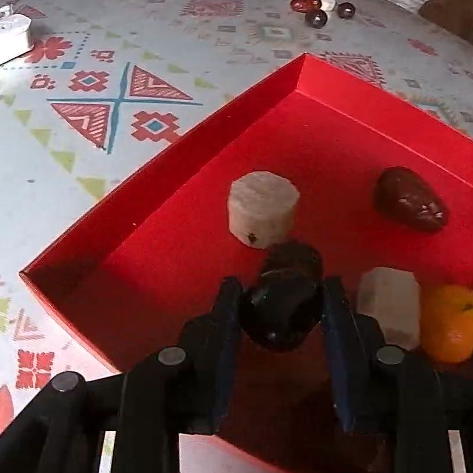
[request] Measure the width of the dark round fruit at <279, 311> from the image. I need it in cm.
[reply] 2.3
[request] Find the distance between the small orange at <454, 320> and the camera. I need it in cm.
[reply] 13.0
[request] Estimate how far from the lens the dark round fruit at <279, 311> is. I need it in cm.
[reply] 10.8
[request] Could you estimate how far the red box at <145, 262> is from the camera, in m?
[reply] 0.146
